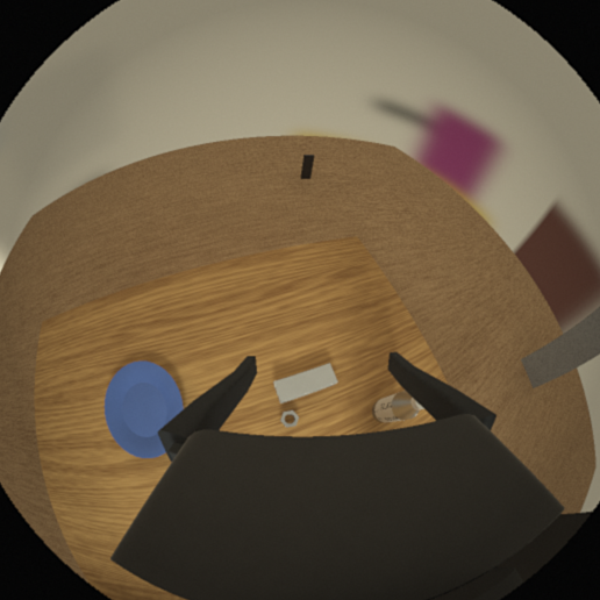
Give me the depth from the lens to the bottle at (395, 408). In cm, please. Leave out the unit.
33.3
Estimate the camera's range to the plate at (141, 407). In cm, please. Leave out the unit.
35.7
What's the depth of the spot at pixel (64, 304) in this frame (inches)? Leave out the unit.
47.2
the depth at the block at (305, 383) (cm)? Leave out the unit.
42.2
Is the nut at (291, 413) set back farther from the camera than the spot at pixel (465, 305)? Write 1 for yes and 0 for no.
0
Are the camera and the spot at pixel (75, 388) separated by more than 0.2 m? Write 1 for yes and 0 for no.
1
